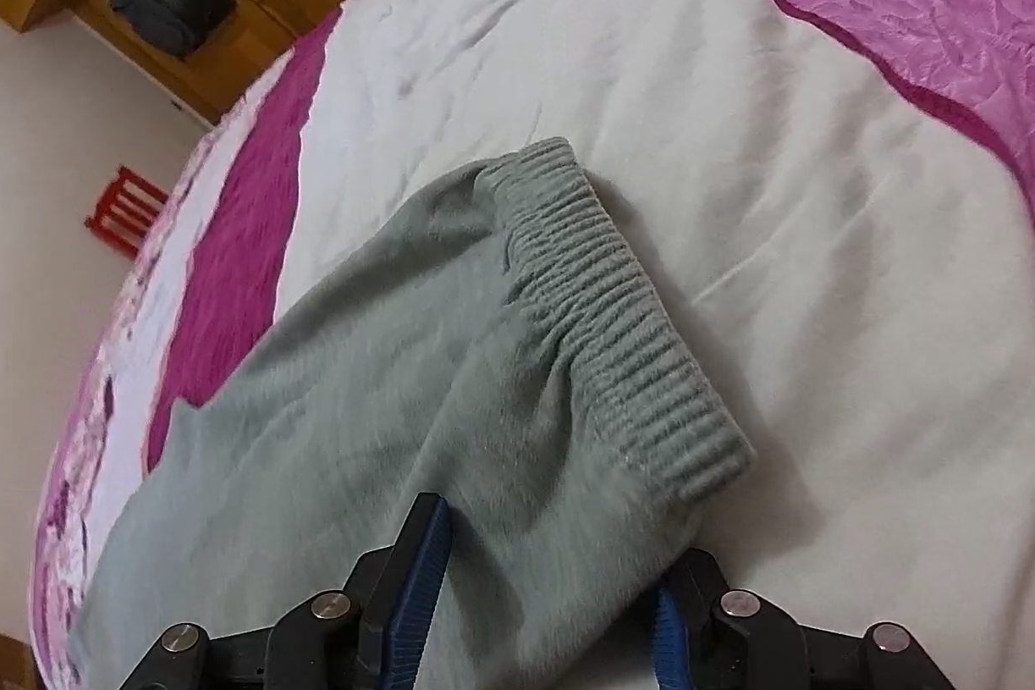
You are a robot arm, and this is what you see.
camera range to the ribbed cuff at (x=640, y=386) - 10 centimetres
